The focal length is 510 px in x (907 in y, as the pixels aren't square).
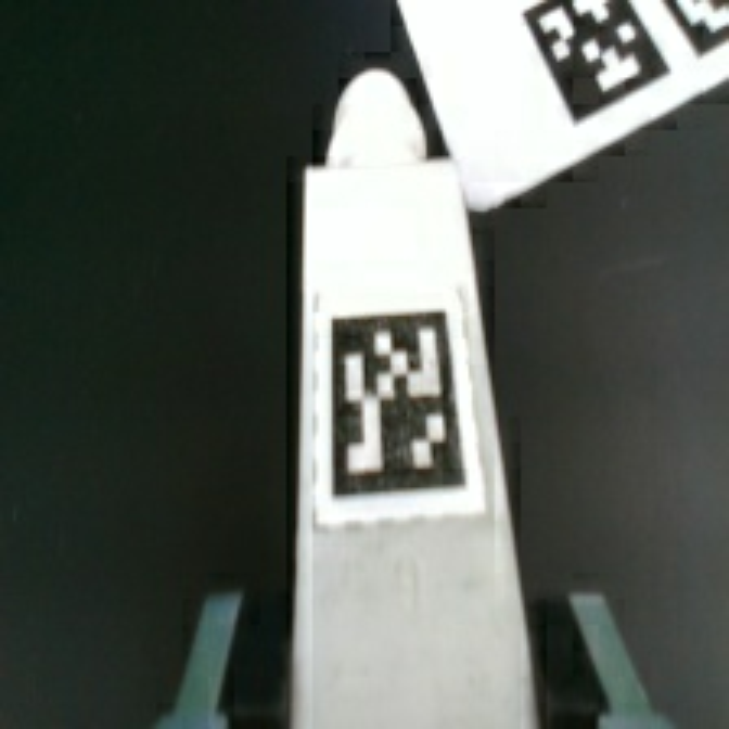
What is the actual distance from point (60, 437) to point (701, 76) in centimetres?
27.7

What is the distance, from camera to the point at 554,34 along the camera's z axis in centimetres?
24.2

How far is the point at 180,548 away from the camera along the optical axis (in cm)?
17.7

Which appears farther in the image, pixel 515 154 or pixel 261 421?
pixel 515 154

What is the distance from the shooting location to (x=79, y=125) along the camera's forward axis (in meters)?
0.25

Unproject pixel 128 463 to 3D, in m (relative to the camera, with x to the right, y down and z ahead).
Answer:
(-0.089, 0.022, 0.190)

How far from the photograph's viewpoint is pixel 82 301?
0.22 meters

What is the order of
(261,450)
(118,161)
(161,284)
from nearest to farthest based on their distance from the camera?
1. (261,450)
2. (161,284)
3. (118,161)

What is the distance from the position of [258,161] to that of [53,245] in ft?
0.30

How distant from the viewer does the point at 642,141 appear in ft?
0.71

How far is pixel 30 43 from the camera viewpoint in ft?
0.92

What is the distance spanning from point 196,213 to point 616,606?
0.607 feet

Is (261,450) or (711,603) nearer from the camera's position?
(711,603)

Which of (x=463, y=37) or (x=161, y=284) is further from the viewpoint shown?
(x=463, y=37)

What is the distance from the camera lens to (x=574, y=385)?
0.18m

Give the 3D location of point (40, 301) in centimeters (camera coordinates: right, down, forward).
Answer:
(-14.0, -1.4, 22.0)

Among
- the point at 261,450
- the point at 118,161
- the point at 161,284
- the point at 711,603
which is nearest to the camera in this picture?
the point at 711,603

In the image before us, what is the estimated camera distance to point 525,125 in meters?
0.23

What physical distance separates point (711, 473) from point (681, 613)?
31mm

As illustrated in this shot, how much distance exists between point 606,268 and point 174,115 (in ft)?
0.65

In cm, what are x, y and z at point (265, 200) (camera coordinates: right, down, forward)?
(-4.6, -3.9, 22.6)

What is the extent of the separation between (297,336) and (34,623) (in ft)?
0.34

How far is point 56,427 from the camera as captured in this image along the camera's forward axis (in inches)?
7.80
